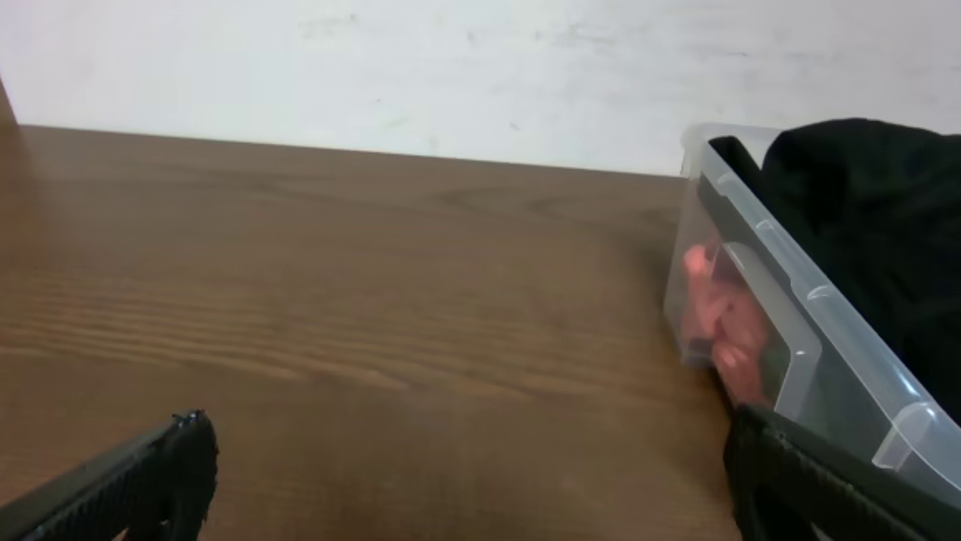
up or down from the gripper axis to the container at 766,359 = down
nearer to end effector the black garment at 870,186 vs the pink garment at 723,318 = the pink garment
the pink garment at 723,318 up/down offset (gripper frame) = 10.5cm down
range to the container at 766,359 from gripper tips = 23.7cm
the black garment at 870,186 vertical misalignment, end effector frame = 3.4cm down
